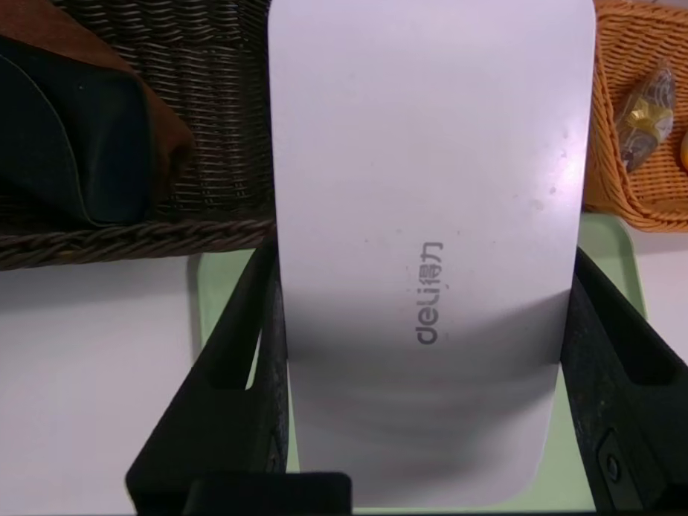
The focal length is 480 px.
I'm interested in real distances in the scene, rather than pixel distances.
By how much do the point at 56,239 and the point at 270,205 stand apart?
5.31 inches

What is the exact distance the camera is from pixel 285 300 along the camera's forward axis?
0.361 ft

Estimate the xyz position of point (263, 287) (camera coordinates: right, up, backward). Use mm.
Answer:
(-17, -6, -107)

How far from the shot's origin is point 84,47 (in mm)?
269

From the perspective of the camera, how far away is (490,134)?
9.4 cm

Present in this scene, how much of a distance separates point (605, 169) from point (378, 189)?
1.059 ft

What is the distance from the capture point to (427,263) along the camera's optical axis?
0.340 ft

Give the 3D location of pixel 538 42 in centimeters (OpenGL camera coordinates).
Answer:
(3.7, 4.2, -8.9)

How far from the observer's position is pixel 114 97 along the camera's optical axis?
0.22 metres

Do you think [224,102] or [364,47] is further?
[224,102]

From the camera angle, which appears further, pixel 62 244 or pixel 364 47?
pixel 62 244

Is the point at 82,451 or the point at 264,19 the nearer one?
the point at 82,451

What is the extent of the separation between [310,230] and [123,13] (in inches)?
12.11

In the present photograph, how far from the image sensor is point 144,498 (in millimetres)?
68

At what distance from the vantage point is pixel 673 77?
430 mm

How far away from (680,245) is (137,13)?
520mm

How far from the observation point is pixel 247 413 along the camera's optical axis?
0.259 ft
